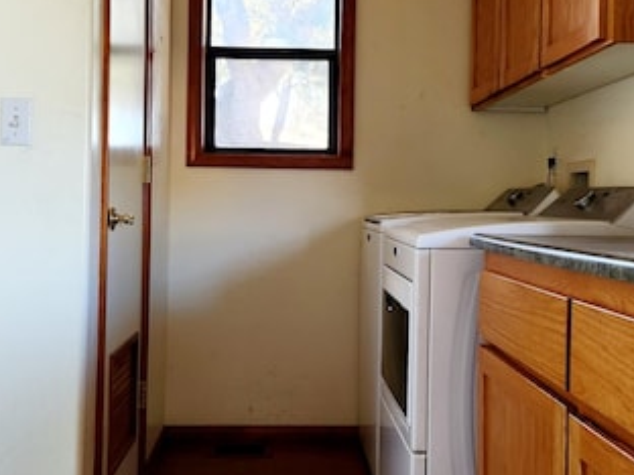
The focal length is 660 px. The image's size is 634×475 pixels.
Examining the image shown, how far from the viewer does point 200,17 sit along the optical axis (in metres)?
2.74

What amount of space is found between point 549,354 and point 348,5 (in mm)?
2024

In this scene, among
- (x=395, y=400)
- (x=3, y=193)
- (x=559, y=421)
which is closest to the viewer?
(x=559, y=421)

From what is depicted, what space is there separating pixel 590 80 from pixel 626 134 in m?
0.21

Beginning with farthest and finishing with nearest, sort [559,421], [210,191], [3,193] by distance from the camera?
[210,191] → [3,193] → [559,421]

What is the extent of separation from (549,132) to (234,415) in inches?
70.5

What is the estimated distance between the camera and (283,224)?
2.80 meters

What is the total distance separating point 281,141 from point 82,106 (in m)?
1.39

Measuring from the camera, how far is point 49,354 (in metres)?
1.54

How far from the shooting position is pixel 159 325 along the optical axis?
2.61m

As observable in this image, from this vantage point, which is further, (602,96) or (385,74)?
(385,74)

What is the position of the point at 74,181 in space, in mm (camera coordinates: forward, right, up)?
(1524, -568, 132)

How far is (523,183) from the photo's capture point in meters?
2.82

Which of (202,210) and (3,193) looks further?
(202,210)

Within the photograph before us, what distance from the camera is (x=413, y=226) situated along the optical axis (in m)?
1.90

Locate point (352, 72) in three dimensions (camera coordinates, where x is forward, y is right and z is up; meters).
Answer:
(2.77, 0.15, 0.71)

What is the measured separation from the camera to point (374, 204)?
282 cm

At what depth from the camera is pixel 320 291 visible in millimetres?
2825

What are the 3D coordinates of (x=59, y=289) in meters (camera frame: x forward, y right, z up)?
(1.54, -0.60, -0.12)

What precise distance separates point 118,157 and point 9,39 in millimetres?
418

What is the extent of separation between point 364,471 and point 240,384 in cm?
65

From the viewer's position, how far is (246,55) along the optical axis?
9.24 ft

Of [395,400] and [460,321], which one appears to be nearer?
[460,321]
